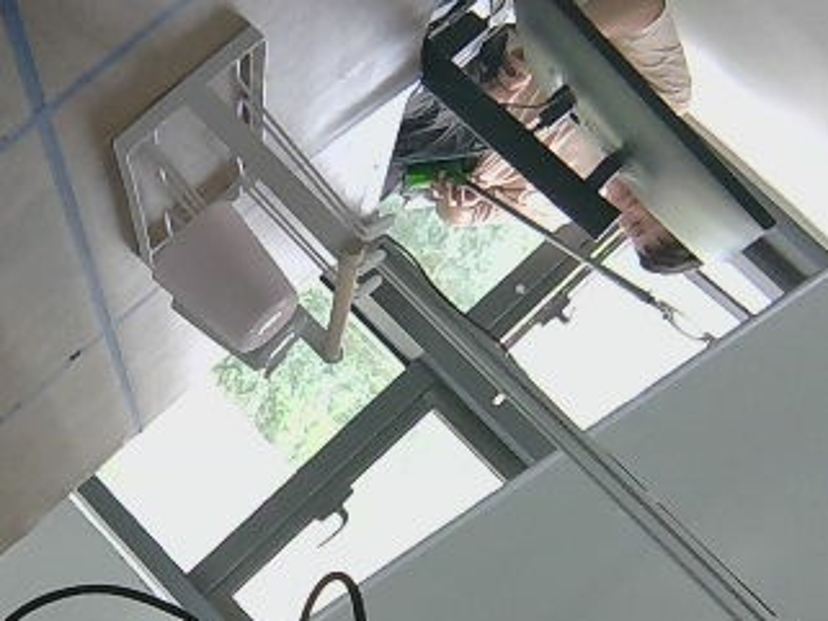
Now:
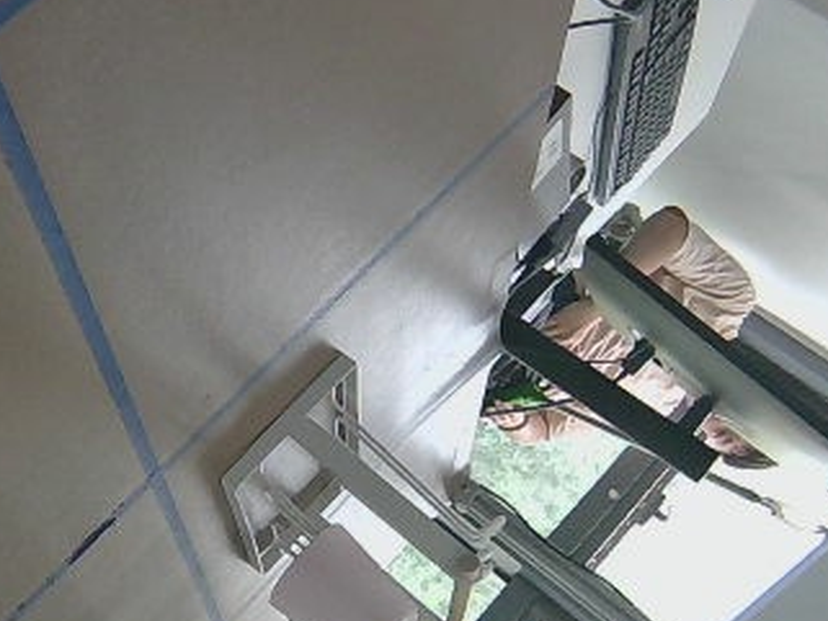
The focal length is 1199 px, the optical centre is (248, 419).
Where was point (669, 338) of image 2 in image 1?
[590, 80]
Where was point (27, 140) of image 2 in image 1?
out of view
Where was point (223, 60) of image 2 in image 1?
out of view
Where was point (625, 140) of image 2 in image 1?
out of view
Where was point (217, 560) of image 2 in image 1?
[106, 242]
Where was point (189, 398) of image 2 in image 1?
[81, 27]
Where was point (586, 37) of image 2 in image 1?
out of view
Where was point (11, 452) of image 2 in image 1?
out of view
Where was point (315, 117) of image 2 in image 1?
out of view
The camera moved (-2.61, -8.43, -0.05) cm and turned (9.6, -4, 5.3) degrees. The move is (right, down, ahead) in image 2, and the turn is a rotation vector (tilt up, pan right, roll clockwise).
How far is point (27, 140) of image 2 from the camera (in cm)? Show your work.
In image 1: out of view, so can't triangulate
Estimated depth ≈ 43.9 cm
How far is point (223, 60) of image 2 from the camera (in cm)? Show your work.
In image 1: out of view, so can't triangulate
Estimated depth ≈ 50.4 cm
